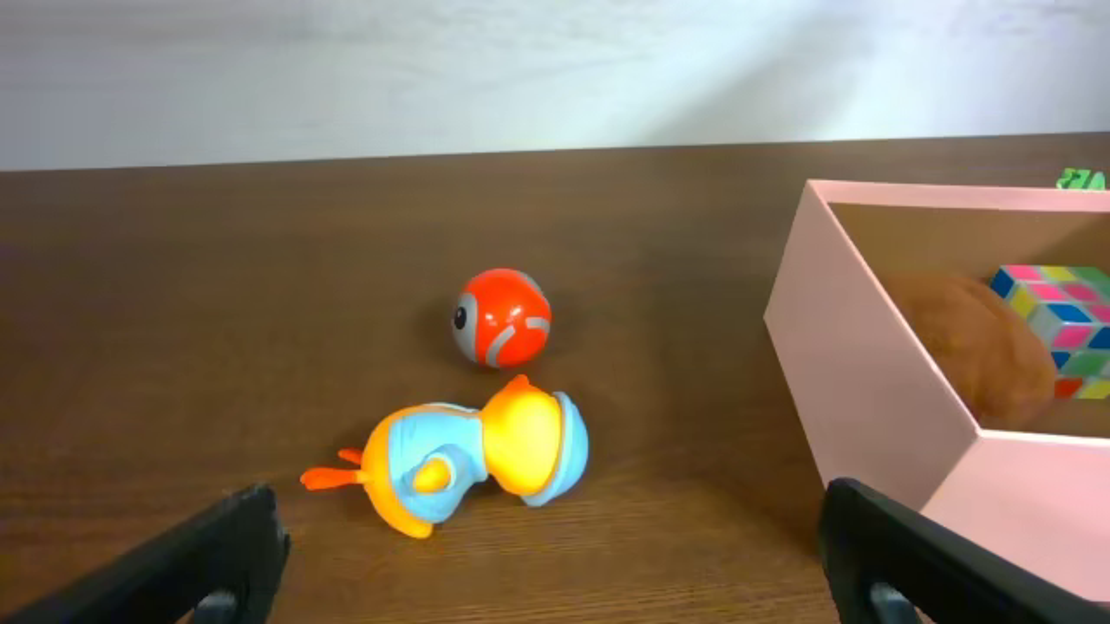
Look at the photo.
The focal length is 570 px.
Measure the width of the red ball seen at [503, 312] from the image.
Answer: approx. 55 mm
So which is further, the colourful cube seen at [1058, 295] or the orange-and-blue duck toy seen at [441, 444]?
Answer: the colourful cube
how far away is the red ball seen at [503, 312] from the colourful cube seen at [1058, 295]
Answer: approx. 307 mm
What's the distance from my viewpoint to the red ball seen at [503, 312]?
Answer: approx. 310 mm
